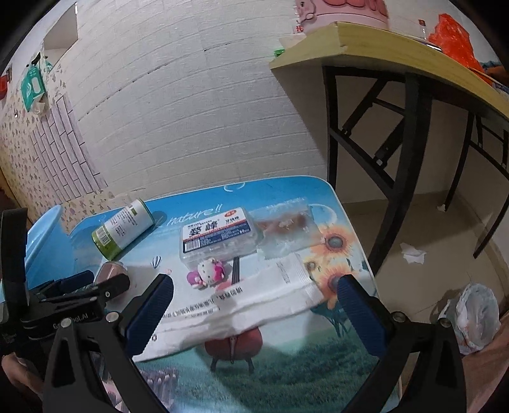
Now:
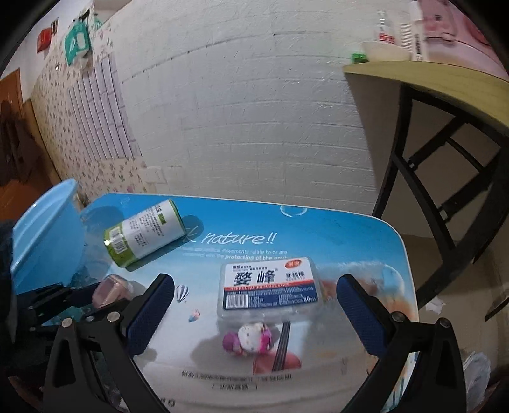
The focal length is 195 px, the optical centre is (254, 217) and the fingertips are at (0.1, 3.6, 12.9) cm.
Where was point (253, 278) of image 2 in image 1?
[202, 229]
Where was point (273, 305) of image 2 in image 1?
[218, 241]
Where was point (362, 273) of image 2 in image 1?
[289, 209]
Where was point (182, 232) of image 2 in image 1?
[151, 221]
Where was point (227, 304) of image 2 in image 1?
[186, 249]
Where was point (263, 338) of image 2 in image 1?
[216, 267]
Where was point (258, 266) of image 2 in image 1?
[205, 221]
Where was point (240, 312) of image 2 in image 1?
[196, 252]
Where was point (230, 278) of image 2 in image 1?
[186, 233]
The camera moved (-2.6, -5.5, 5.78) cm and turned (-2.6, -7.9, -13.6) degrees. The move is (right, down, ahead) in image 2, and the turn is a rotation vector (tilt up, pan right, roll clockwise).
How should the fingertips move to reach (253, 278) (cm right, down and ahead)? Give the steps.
In image 1: (202, 229)
Lens distortion: small
Corrected for the turn = (202, 229) rotated by (2.6, 7.9, 13.6) degrees = (229, 211)
Shift in y = 211 − 278 = -67 px
Pixels from centre = 211 − 217 = -6 px
Depth = (focal length × move down − pixels from centre × move ahead) / shift = (195 × (-5.5) − (-6) × 5.78) / (-67) = (-1072.5 − (-34.68)) / (-67) = -1037.82 / (-67) = 15.5 cm
Right of the camera ≈ -0.1 cm
Down from the camera ≈ 5.0 cm
Offset = (right, down, depth) − fingertips = (-0.1, 5.0, 15.5) − (0.1, 3.6, 12.9) = (-0.2, 1.4, 2.6) cm
Is that point where the fingertips would close? no
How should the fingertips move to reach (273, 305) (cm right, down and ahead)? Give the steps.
In image 1: (218, 241)
Lens distortion: too large to triangulate
Depth by eye ≈ 13.0 cm
Right of the camera ≈ 1.4 cm
Down from the camera ≈ 6.3 cm
Offset = (right, down, depth) − fingertips = (1.4, 6.3, 13.0) − (0.1, 3.6, 12.9) = (1.3, 2.7, 0.1) cm
Is that point where the fingertips would close? no
